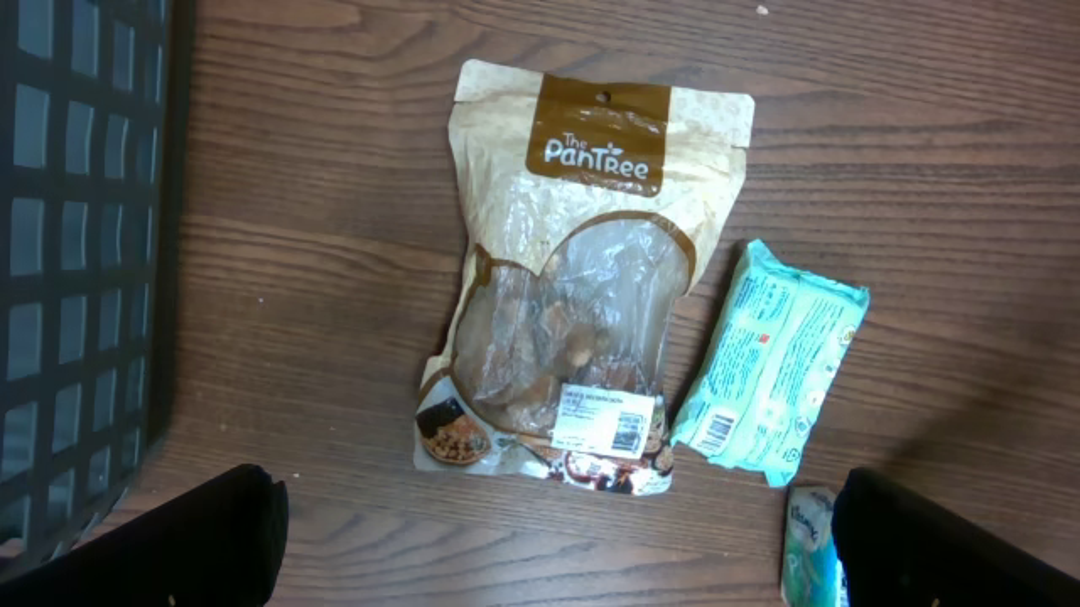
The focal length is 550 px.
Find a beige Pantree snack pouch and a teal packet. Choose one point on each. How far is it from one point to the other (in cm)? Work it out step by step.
Beige Pantree snack pouch: pixel (601, 166), depth ~ 28.0 cm
Teal packet: pixel (793, 312), depth ~ 29.2 cm
Gap in the image plane ~ 12.9 cm
Depth gap = 29.2 - 28.0 = 1.2 cm
Total distance = sqrt(gap in the image plane**2 + depth gap**2) = sqrt(12.9**2 + 1.2**2) = 13.0 cm
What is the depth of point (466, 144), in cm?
28.4
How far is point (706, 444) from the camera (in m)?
0.31
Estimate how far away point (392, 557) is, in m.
0.33
